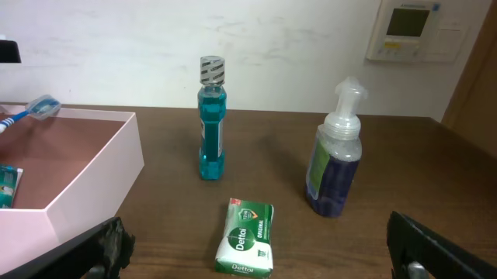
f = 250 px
Prompt: Which way, left or right in the image, would the green soap pack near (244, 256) be shoved if the bottle near (337, 152) were pushed straight into it? Answer in JSON.
Response: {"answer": "left"}

Prompt: Which way, left or right in the camera view, would the bottle near (337, 152) need to slide to close the horizontal gap with the green soap pack? Answer in JSON.
Response: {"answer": "left"}

Prompt: Treating the image as a 2D array with row 0 at the bottom, is the bottle near (337, 152) in a higher-numbered row than the green soap pack? Answer in JSON.
Response: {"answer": "yes"}

